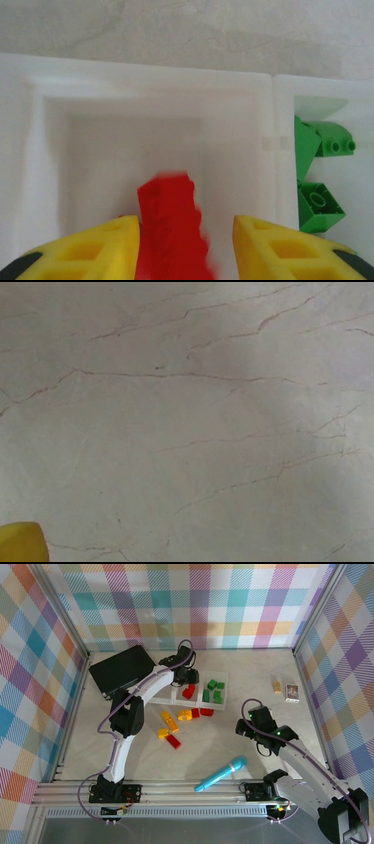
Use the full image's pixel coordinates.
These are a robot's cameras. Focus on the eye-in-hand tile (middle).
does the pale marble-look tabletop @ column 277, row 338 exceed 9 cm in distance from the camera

yes

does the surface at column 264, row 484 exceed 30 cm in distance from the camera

no

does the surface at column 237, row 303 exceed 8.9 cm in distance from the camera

yes

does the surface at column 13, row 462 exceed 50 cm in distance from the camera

no

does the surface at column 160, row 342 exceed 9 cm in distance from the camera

yes

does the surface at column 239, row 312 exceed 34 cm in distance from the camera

no

